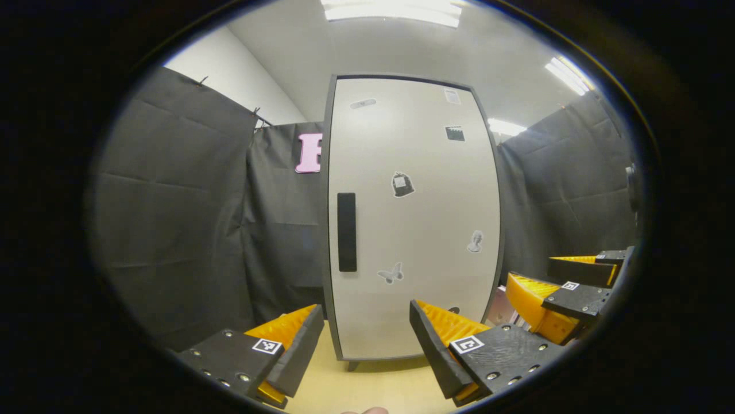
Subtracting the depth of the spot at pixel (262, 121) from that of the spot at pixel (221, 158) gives -0.427 meters.
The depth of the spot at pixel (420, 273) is 0.366 meters.
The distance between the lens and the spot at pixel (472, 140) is 0.378 meters.
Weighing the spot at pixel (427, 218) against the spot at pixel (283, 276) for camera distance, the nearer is the spot at pixel (427, 218).
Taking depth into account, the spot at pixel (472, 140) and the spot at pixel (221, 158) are 1.372 meters apart.
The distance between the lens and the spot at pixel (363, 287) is 0.367 meters.
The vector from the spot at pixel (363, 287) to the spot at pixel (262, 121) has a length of 1.784 meters.
